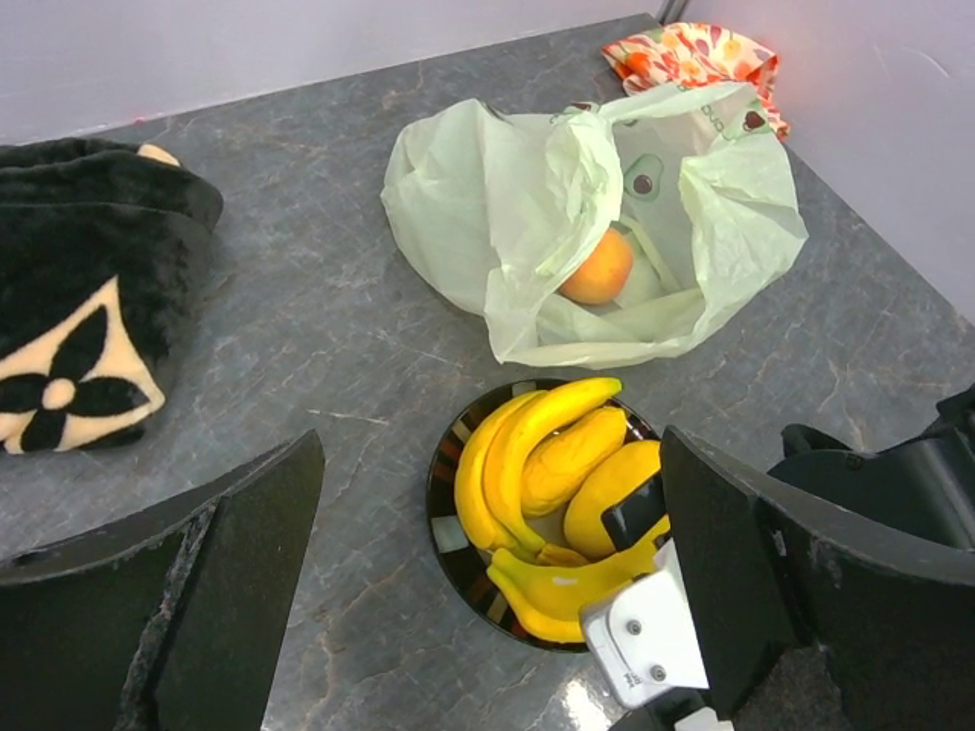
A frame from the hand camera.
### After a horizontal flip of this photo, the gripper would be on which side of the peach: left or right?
Right

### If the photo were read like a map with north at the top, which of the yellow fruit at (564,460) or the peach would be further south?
The yellow fruit

